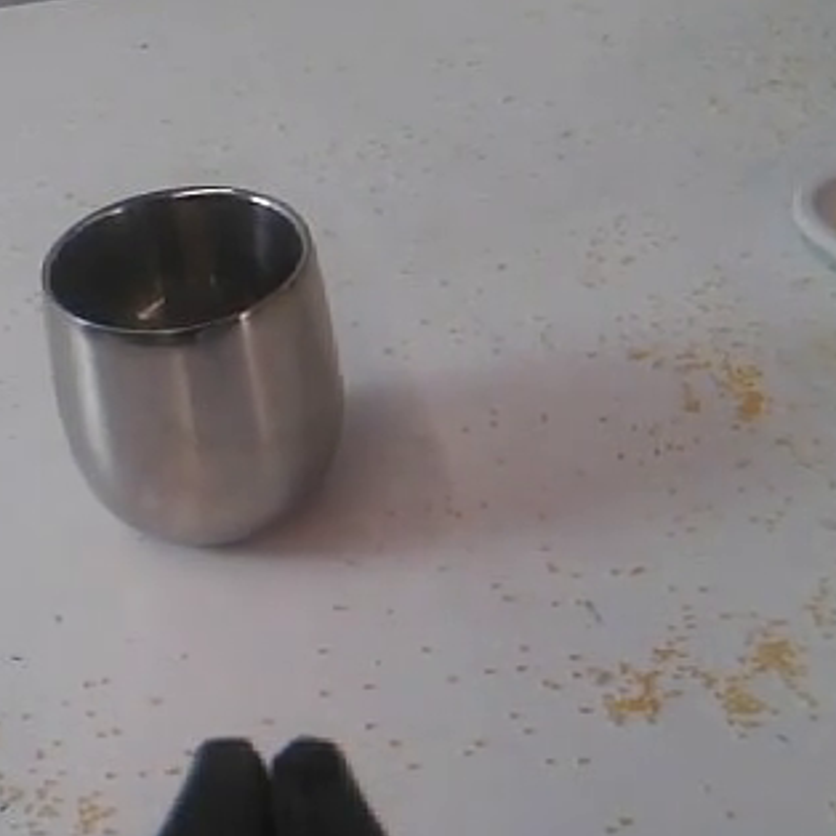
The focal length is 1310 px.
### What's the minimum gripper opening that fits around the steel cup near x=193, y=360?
7.3 cm

